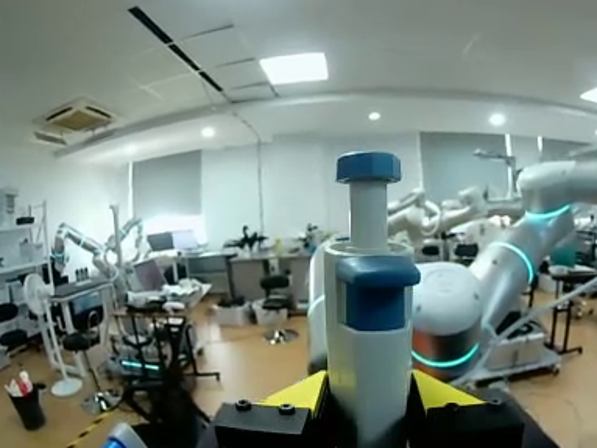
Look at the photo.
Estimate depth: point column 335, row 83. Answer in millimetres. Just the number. 3408
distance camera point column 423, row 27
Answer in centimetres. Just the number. 211.4
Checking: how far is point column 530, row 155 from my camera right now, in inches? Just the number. 187.5
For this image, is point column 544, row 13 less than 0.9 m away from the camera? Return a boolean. false
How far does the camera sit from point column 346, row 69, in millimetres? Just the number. 3033
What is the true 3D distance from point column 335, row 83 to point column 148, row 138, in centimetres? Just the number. 271.4
